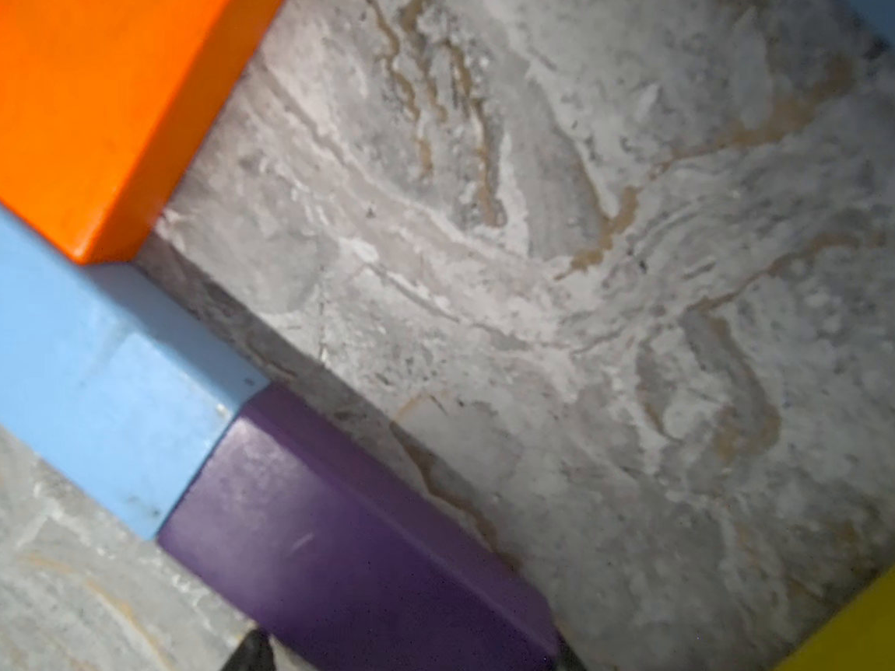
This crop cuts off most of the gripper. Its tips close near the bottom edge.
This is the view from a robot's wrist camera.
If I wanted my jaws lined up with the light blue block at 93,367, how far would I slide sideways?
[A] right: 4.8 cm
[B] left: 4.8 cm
[B] left: 4.8 cm
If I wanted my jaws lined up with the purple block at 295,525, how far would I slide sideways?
Left: 1.8 cm
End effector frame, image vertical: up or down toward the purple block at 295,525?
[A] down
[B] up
[B] up
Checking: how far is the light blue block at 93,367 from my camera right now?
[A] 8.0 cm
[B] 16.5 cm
[A] 8.0 cm
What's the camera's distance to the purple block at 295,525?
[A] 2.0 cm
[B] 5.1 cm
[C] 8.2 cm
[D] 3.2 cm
[C] 8.2 cm
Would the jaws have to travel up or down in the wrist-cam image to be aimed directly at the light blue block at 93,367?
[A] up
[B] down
[A] up
